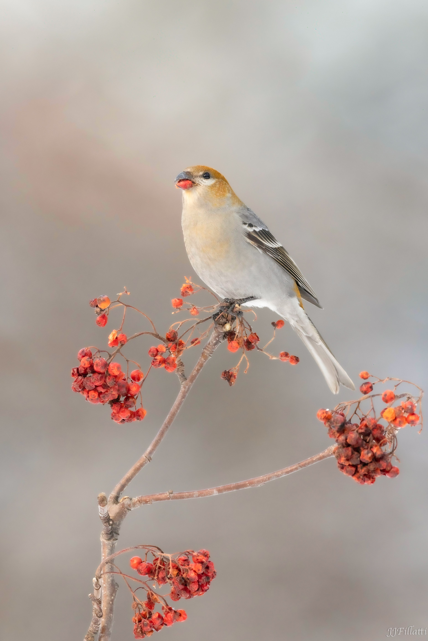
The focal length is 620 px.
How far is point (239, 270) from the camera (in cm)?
57.9
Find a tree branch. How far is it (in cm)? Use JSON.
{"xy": [232, 486], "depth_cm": 41.6}
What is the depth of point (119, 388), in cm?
40.4
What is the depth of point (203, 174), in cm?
59.2
